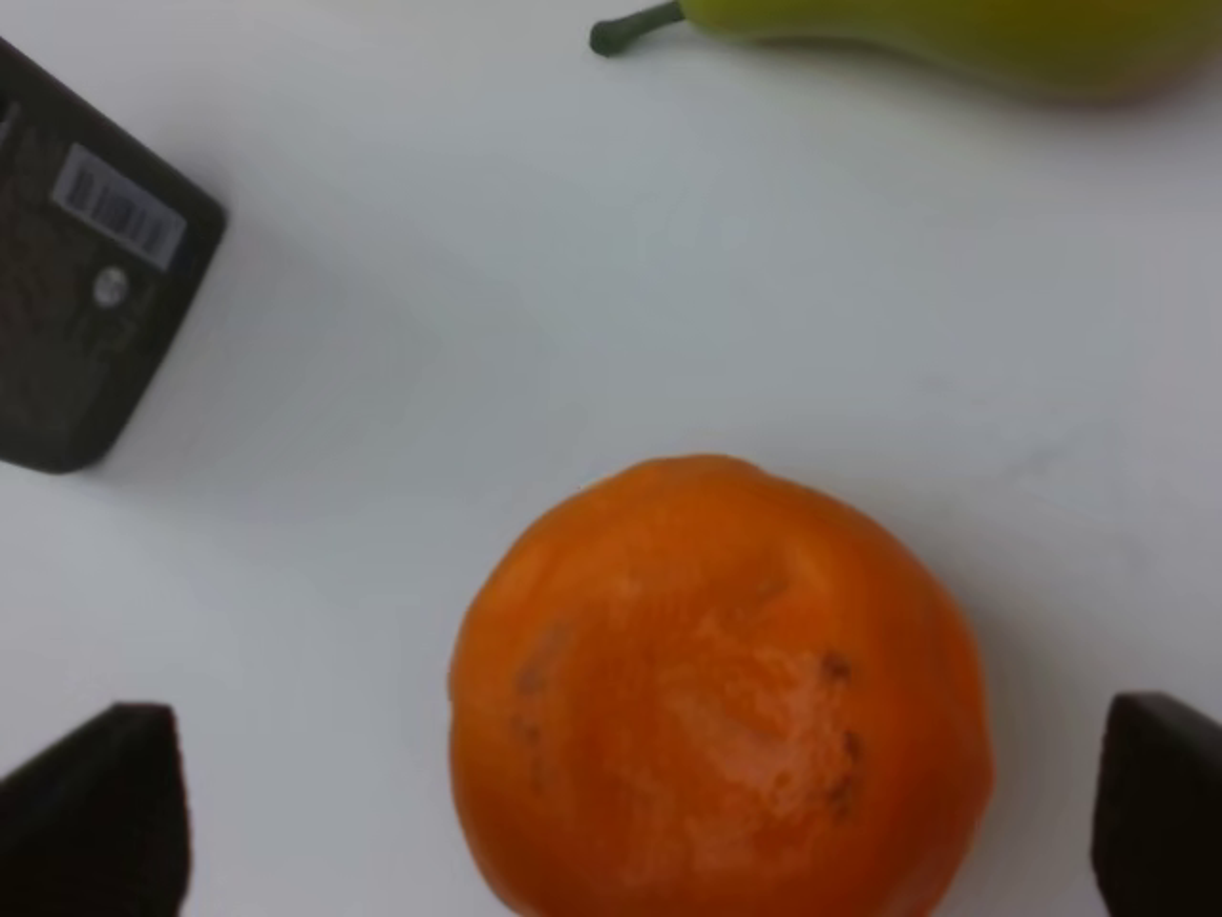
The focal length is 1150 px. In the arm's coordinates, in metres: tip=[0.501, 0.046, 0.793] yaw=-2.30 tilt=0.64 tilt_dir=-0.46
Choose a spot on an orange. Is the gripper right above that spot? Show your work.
Orange: at (724, 690)
Spot straight below the gripper: (676, 757)
Offset right in the picture ≈ 0.006 m
Offset up in the picture ≈ 0.008 m
Picture right, in the arm's axes = (cos(yaw), sin(yaw)) = (cos(-2.30), sin(-2.30)) = (-0.666, -0.746)
Picture up, in the arm's axes = (-sin(yaw), cos(yaw)) = (0.746, -0.666)
Move = offset right × picture right + offset up × picture up = 0.006 × (-0.666, -0.746) + 0.008 × (0.746, -0.666) = (0.002, -0.010) m
Target = tip + move = (0.501, 0.046) + (0.002, -0.010) = (0.503, 0.036) m
Length of the move = √(0.002² + (-0.010)²) = 0.010 m
Lined up (within 0.02 m)? 0.010 < 0.02, so yes
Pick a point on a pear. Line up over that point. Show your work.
Pear: at (974, 35)
Spot straight below the gripper: (676, 757)
Offset right in the picture ≈ 0.042 m
Offset up in the picture ≈ 0.097 m
Picture right, in the arm's axes = (cos(yaw), sin(yaw)) = (cos(-2.30), sin(-2.30)) = (-0.666, -0.746)
Picture up, in the arm's axes = (-sin(yaw), cos(yaw)) = (0.746, -0.666)
Move = offset right × picture right + offset up × picture up = 0.042 × (-0.666, -0.746) + 0.097 × (0.746, -0.666) = (0.044, -0.096) m
Target = tip + move = (0.501, 0.046) + (0.044, -0.096) = (0.545, -0.050) m
Length of the move = √(0.044² + (-0.096)²) = 0.106 m
Lined up to begin with (within 0.02 m)? 0.106 ≥ 0.02, so no
